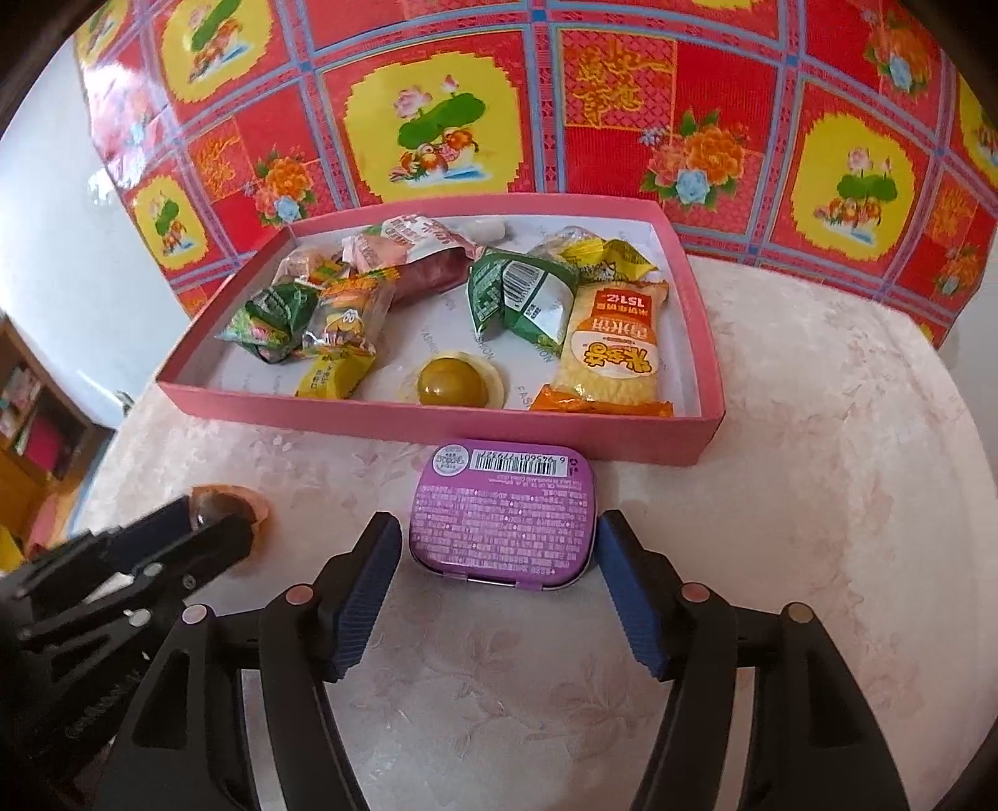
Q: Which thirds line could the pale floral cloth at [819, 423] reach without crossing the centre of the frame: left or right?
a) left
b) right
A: b
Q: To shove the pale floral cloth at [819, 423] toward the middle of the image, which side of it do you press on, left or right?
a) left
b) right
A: b
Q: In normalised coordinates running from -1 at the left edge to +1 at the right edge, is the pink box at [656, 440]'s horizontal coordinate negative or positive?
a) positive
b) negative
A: a
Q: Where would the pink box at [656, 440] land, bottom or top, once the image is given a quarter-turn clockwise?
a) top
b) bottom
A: b
